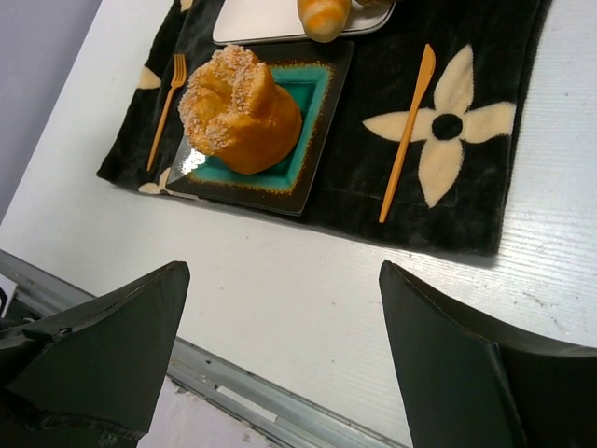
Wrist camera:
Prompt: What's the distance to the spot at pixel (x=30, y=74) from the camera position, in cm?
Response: Depth: 72.6 cm.

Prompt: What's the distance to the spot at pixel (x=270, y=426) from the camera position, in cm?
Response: Depth: 35.0 cm.

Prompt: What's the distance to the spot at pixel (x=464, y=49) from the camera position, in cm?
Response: Depth: 34.5 cm.

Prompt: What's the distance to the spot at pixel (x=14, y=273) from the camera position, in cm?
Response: Depth: 63.7 cm.

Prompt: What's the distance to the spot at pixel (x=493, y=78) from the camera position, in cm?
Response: Depth: 32.7 cm.

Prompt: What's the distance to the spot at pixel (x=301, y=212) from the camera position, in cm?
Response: Depth: 36.8 cm.

